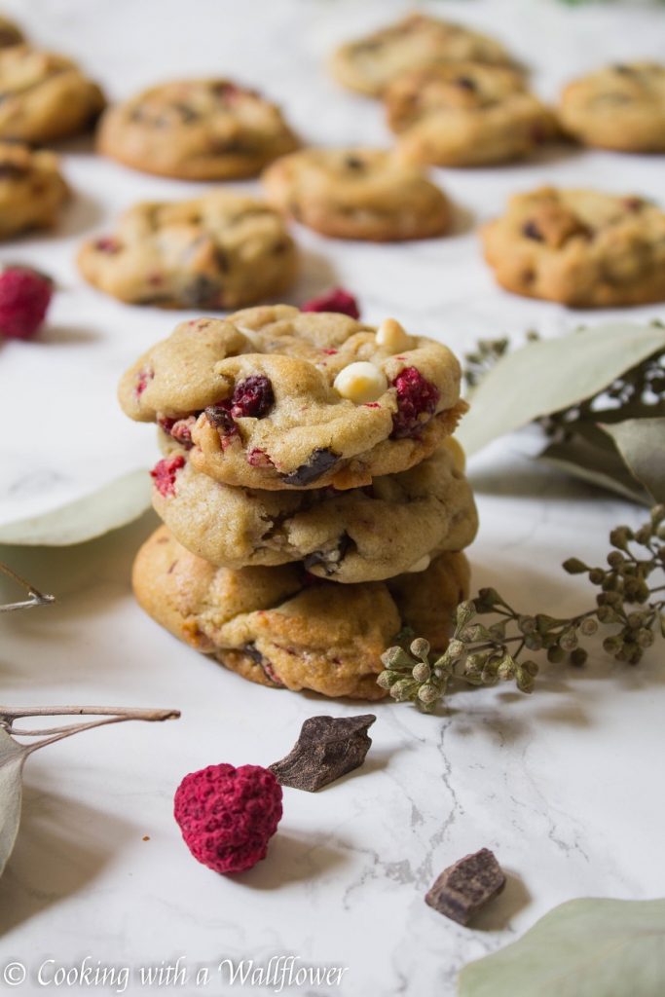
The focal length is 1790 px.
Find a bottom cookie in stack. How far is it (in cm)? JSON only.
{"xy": [295, 616], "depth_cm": 35.4}
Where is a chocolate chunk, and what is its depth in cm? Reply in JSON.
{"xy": [325, 752], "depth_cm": 33.9}
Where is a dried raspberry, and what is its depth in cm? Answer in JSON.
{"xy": [229, 815], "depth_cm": 31.6}
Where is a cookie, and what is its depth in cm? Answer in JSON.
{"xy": [298, 398], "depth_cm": 33.6}
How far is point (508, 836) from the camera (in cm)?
33.0
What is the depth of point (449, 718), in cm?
35.5
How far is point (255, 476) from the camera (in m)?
0.332
